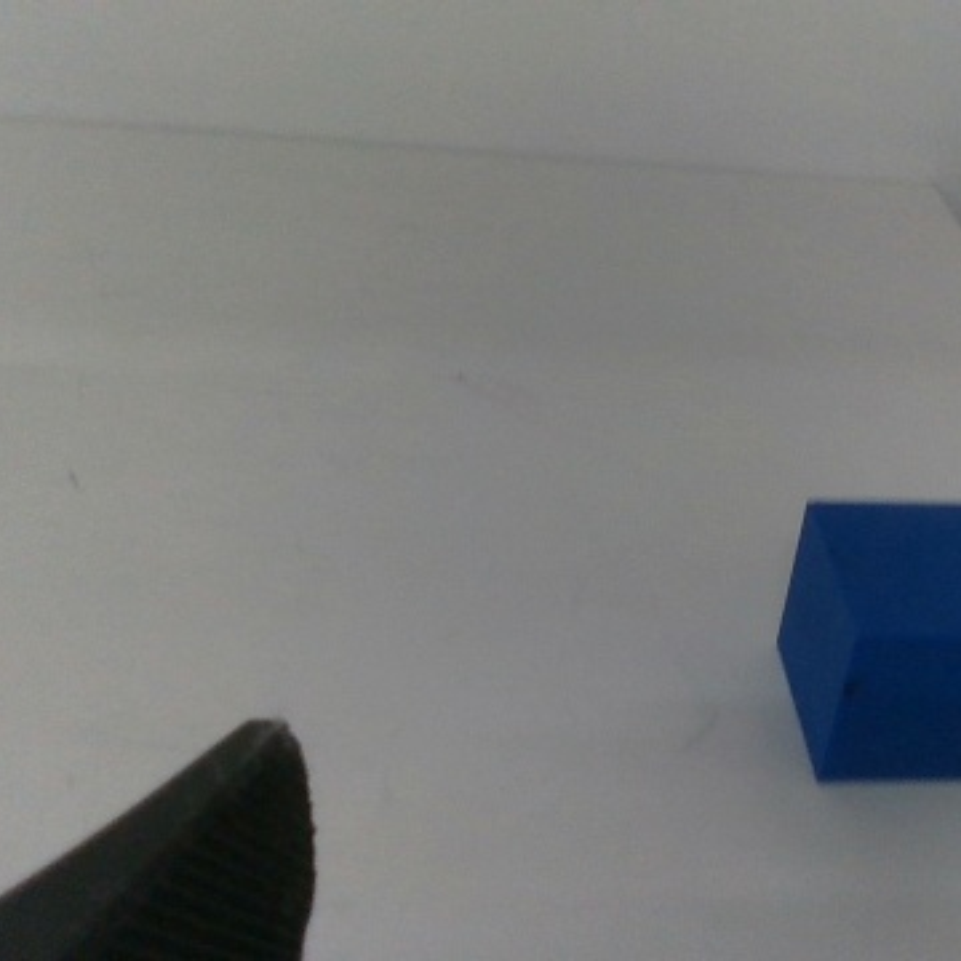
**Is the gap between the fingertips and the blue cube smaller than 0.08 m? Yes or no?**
no

